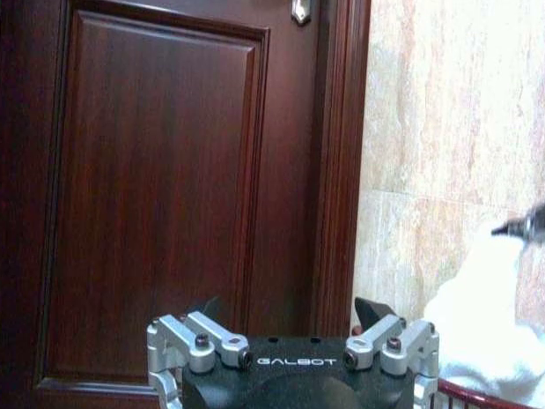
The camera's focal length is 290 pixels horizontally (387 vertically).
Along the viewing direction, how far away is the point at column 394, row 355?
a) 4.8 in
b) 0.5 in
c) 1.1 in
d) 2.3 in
a) 4.8 in
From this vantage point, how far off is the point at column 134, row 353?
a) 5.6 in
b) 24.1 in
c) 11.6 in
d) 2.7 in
b) 24.1 in
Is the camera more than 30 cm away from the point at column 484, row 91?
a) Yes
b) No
a) Yes
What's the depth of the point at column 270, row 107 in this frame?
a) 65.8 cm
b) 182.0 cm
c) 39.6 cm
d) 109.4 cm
a) 65.8 cm
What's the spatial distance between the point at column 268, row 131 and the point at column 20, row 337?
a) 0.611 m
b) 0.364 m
a) 0.611 m
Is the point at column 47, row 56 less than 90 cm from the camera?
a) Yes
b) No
a) Yes
